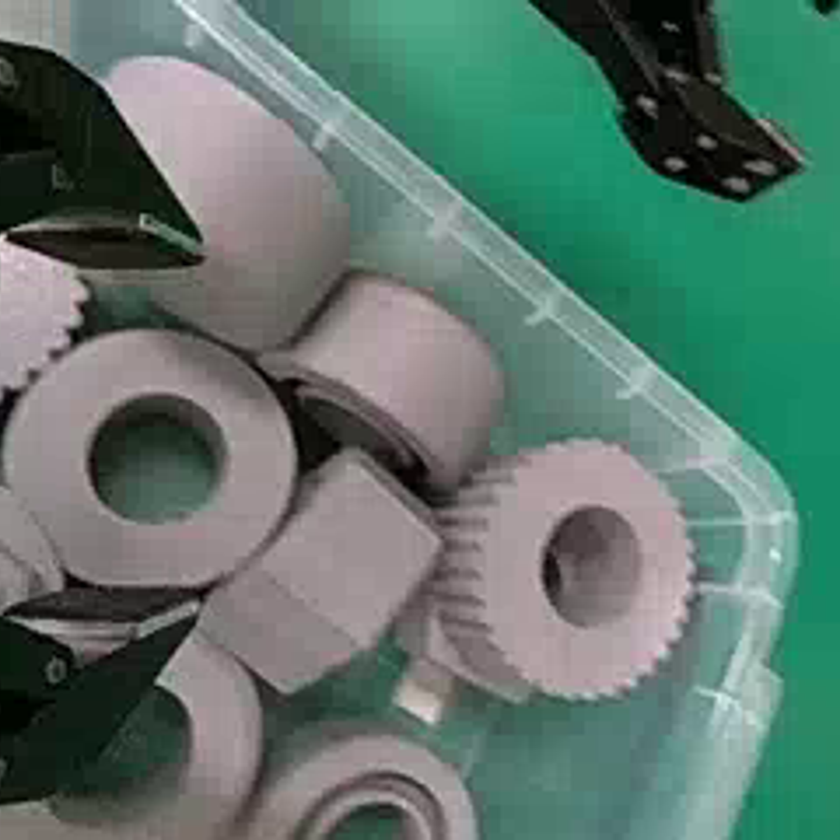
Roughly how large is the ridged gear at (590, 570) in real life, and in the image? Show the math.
True size: about 10.9 cm
Opposite edges: (442, 570), (691, 570)
Size in pixels = 691 - 442 = 249 px
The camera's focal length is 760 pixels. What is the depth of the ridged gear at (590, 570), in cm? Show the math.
Depth = focal length * true size / size in pixels = 760 * 10.9 / 249 = 33.3 cm
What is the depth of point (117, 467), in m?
0.32
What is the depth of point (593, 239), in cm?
48.0
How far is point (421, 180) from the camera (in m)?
0.26
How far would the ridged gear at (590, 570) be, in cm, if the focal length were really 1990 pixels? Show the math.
Depth = focal length * true size / size in pixels = 1990 * 10.9 / 249 = 87.1 cm
